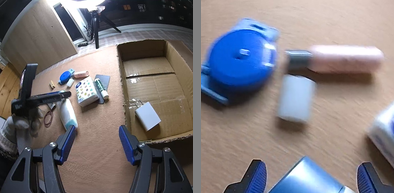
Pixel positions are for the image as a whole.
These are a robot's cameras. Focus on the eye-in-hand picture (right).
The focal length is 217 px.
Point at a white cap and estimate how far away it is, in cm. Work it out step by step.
Location: (296, 97)
Edges: (291, 122), (300, 75)
Size in pixels = sqrt((300 - 291)**2 + (122 - 75)**2) = 48 px
Real size ~ 3.3 cm
Distance = focal length * real size / size in pixels = 217 * 3.3 / 48 = 14.9 cm
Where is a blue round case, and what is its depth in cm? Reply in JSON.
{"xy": [236, 62], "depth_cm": 14.4}
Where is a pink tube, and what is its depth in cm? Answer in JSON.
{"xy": [342, 58], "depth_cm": 15.8}
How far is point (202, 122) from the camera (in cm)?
14.1
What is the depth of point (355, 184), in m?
0.139
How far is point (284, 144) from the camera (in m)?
0.144
